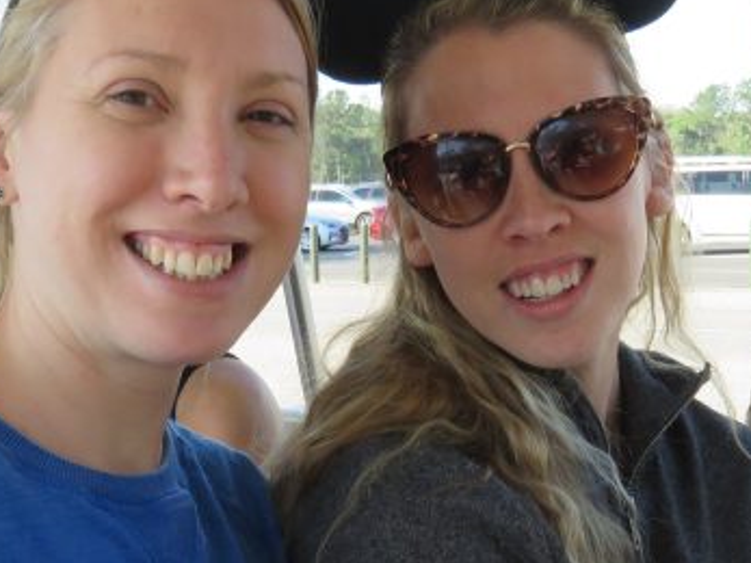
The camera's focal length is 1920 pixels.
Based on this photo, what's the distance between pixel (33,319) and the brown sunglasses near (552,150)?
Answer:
Estimated: 11.7in.
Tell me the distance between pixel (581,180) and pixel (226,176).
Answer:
About 8.9in apart.
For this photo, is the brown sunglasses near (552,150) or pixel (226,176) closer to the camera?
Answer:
Pixel (226,176) is closer to the camera.
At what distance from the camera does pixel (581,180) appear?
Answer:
The depth is 39.8in.
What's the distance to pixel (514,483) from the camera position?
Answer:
Depth: 36.6in.
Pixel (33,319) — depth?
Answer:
Around 34.1in.
